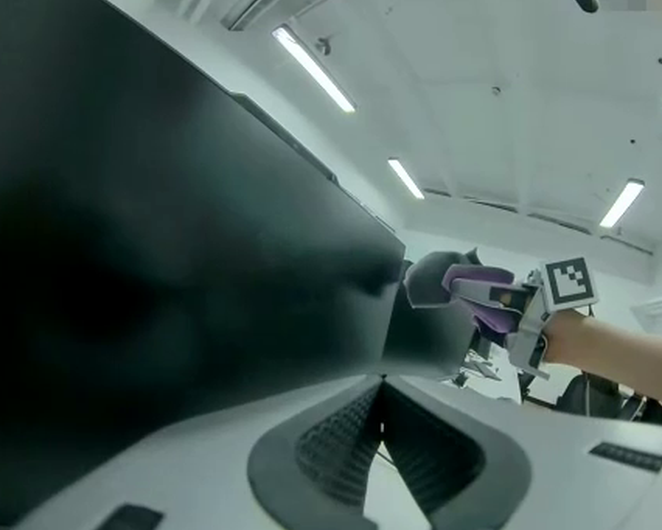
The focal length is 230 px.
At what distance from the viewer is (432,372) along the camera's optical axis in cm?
66.9

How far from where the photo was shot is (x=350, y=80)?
2890 millimetres

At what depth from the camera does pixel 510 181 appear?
3.297 meters

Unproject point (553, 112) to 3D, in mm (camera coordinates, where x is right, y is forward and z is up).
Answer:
(2413, 1598, 1769)

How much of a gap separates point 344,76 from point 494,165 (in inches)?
111.67

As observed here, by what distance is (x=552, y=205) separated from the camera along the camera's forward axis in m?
3.011

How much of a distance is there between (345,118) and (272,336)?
4029mm

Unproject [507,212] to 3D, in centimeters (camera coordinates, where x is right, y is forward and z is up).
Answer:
(359.2, 390.4, 111.6)

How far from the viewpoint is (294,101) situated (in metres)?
2.803

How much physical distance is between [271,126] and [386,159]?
15.560ft

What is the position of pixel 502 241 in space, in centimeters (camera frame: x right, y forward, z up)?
(337.8, 384.9, 46.9)

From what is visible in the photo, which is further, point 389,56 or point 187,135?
point 389,56

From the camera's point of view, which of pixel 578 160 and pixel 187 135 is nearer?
pixel 187 135

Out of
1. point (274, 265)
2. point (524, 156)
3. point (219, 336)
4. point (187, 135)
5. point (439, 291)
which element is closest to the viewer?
point (187, 135)

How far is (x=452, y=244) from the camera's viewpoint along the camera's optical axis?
4473 mm

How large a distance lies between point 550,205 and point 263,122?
16.540 ft

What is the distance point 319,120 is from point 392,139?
1.536 metres

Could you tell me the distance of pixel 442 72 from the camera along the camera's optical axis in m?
2.090

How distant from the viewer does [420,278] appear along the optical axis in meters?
0.366

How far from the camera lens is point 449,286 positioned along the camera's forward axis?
1.022ft

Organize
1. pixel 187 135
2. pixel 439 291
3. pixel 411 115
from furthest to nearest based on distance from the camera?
pixel 411 115 → pixel 439 291 → pixel 187 135

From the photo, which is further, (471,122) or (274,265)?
(471,122)

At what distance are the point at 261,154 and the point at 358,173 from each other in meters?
4.093
